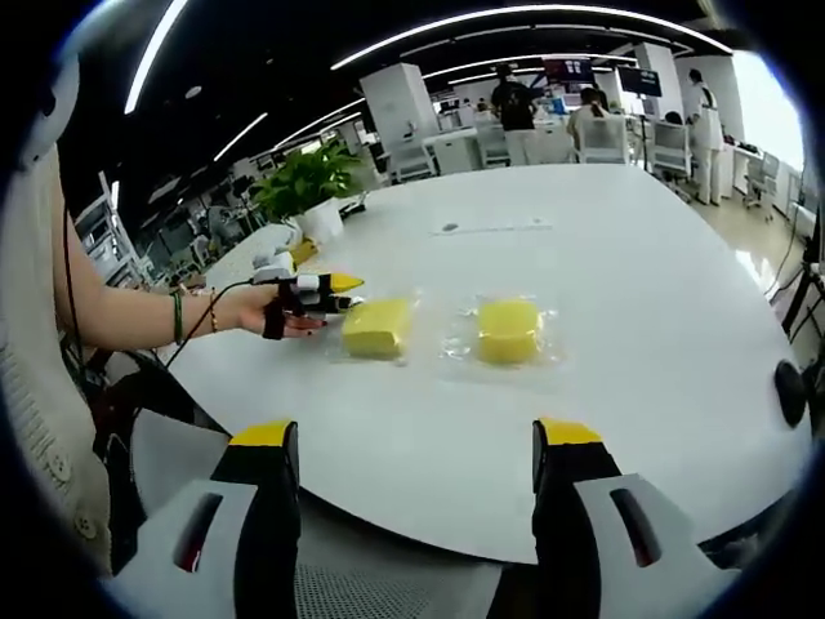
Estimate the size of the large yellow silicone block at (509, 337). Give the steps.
Actual span: about 7.8 cm
Endpoints: (509, 299), (509, 364)
Span in pixels = 364 - 299 = 65 px
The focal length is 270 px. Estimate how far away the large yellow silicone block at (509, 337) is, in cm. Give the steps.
Depth = focal length * actual span / span in pixels = 270 * 7.8 / 65 = 32.4 cm
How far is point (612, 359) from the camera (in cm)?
25.0
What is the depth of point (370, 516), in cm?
20.4
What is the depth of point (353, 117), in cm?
471.9
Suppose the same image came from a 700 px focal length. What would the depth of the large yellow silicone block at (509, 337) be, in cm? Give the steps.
Depth = focal length * actual span / span in pixels = 700 * 7.8 / 65 = 84.0 cm
